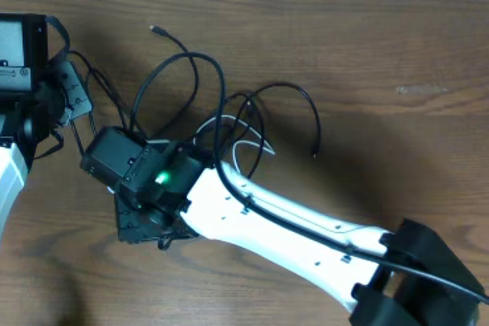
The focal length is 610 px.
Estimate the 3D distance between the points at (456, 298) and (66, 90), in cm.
45.6
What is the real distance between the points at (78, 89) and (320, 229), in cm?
34.2
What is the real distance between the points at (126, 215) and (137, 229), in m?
0.022
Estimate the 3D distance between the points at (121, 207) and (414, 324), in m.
0.383
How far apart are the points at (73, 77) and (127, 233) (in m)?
0.194
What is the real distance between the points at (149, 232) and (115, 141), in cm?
15.3
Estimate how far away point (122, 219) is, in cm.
72.6
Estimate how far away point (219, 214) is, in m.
0.527
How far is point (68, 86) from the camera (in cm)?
69.6
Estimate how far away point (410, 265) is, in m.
0.520
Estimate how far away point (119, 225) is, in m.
0.723
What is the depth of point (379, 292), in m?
0.440
